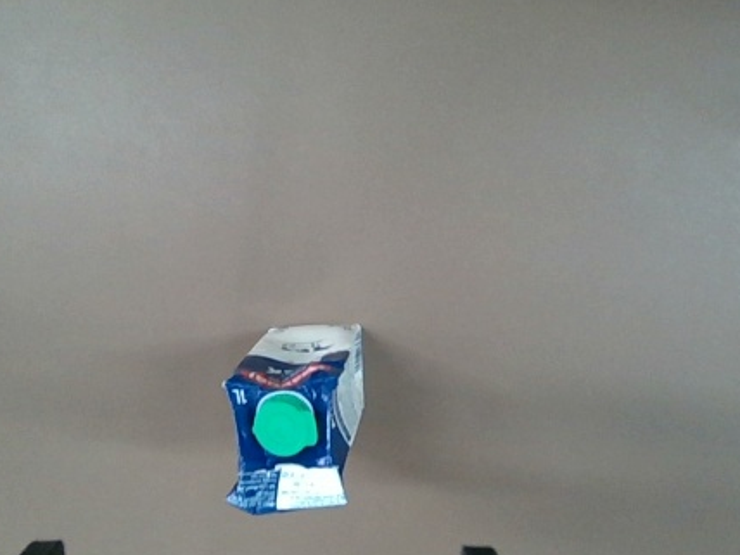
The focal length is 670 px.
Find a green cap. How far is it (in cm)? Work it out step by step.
Pixel: (284, 427)
Endpoints: (285, 391), (285, 455)
Size in the image = 455 - 391 = 64 px
Real size ~ 3.4 cm
Distance from the camera = focal length * real size / size in the image = 670 * 3.4 / 64 = 35.6 cm
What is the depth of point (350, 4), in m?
0.505
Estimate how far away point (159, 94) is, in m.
0.529
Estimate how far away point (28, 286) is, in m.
0.561
